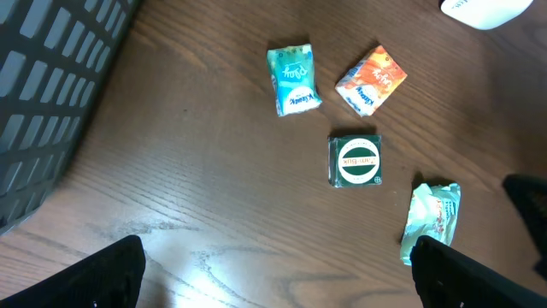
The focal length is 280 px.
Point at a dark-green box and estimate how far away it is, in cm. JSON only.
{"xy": [354, 150], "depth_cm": 34.1}
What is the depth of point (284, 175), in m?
0.353
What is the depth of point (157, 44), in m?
0.316
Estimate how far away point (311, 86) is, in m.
0.318
